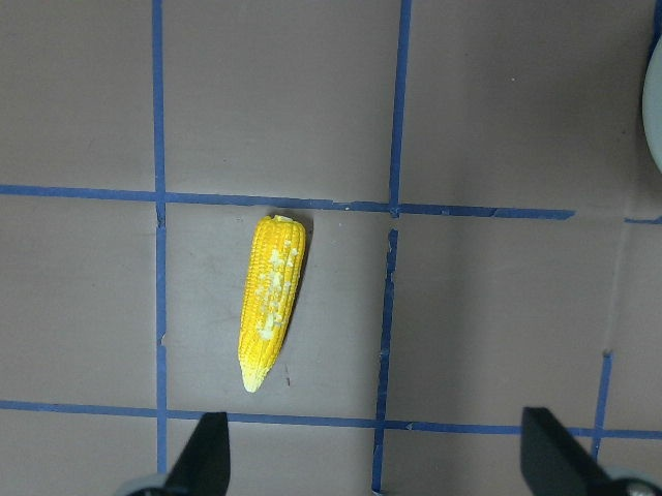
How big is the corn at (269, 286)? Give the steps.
Actual span: about 18.1 cm
Opposite edges: (249, 390), (284, 217)
Apparent span = sqrt((284 - 249)^2 + (390 - 217)^2) = 177 px
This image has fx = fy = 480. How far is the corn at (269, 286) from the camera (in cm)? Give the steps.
Distance = focal length * actual span / apparent span = 480 * 18.1 / 177 = 49.1 cm
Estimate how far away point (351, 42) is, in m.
0.462
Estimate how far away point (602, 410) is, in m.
0.522
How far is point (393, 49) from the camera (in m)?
0.462
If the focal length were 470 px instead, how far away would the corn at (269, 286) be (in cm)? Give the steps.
Distance = focal length * actual span / apparent span = 470 * 18.1 / 177 = 48.1 cm
